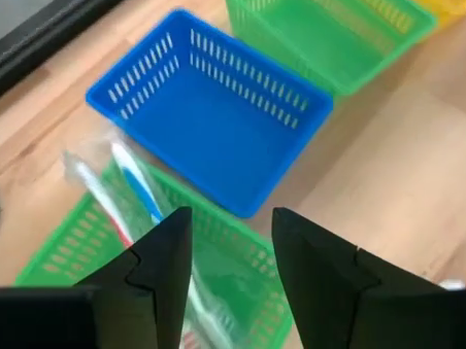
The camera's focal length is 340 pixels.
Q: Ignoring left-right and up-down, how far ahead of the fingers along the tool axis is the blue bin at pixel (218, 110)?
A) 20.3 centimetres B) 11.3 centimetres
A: A
